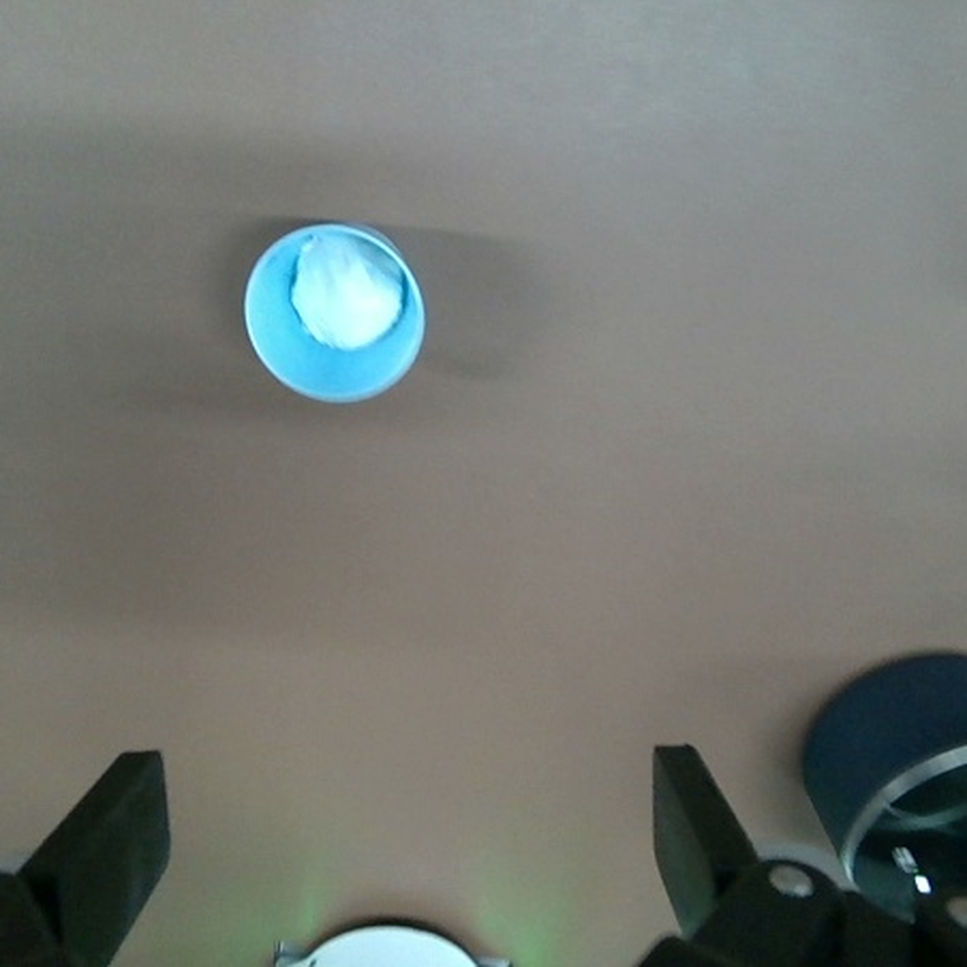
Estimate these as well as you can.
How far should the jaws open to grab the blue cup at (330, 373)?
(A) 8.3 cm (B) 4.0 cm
(A)
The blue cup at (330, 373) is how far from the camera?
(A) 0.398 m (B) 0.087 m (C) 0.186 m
(A)
